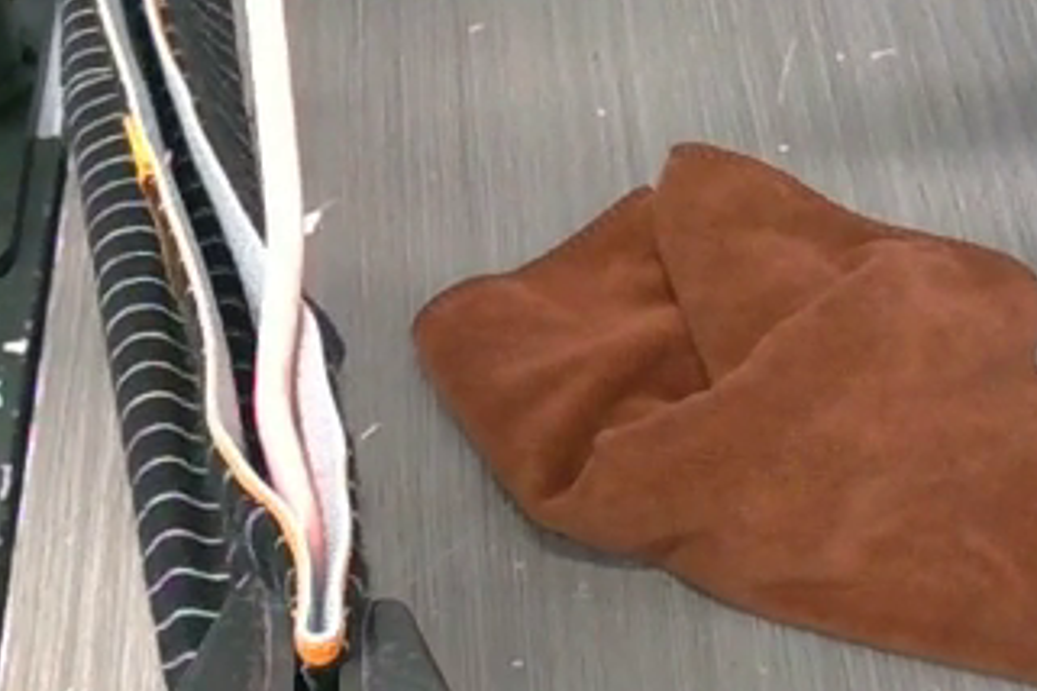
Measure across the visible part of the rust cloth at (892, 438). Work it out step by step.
Physical size ≈ 14.1 cm
Endpoints: (820, 630), (966, 243)
Size in pixels = √((966 - 820)² + (630 - 243)²) = 414 px
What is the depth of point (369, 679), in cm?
11.4
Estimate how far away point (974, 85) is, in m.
0.558
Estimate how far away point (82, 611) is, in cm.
47.6
